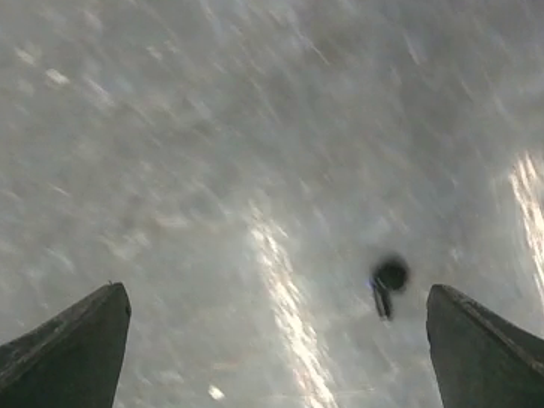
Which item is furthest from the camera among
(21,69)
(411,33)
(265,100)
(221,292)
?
(21,69)

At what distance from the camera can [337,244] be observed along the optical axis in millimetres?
304

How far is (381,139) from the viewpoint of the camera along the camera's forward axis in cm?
29.0

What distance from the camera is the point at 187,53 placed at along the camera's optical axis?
1.035ft

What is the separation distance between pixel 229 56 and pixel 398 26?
0.288 feet

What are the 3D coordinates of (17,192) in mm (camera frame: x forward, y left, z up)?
(360, 156, 7)

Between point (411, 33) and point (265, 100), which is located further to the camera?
point (265, 100)

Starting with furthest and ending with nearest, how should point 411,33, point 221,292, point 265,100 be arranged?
point 221,292 > point 265,100 > point 411,33

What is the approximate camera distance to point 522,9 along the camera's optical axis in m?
0.26

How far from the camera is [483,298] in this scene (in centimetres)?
28.5

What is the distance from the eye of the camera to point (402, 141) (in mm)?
287

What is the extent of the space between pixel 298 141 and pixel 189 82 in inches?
2.69

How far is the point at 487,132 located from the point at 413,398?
141mm

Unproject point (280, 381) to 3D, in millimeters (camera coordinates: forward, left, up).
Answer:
(323, -5, -99)

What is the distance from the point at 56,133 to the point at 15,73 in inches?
1.73

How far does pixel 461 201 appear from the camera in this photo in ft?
0.93

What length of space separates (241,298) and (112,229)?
87mm

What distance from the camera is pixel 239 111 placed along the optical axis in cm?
31.1

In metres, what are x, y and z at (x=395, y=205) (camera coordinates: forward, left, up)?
(0.292, -0.062, -0.001)

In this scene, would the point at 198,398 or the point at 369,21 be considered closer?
the point at 369,21

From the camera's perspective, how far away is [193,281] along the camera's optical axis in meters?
0.33

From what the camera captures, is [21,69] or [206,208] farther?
[21,69]

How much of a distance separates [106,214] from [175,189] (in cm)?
4.8
